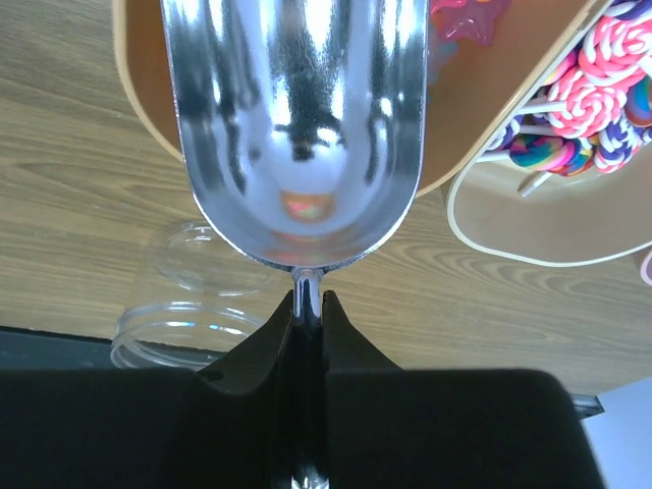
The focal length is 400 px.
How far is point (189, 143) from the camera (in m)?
0.102
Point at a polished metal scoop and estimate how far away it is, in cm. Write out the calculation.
Pixel: (300, 94)
Edge pixels: (185, 161), (420, 161)
Apparent size = 420 - 185 = 235 px
True size ≈ 6.4 cm
Depth = focal length * true size / apparent size = 400 * 6.4 / 235 = 10.9 cm
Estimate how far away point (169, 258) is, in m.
0.236
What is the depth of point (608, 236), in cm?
17.3
